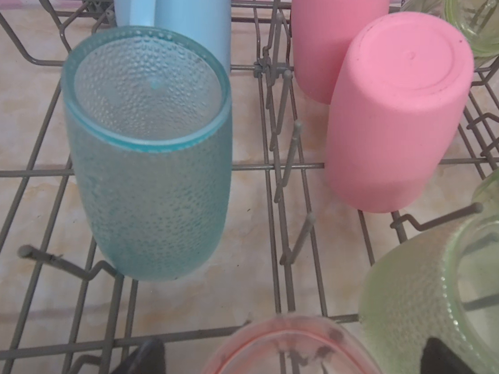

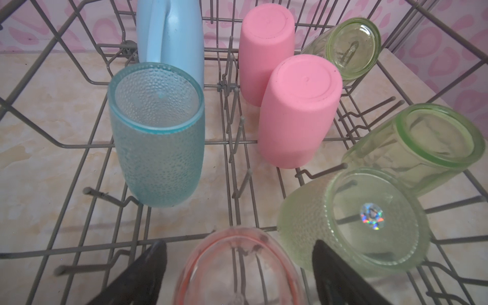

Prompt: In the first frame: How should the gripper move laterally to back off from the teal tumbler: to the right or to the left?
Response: right

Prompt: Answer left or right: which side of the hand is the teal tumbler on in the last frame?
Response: left

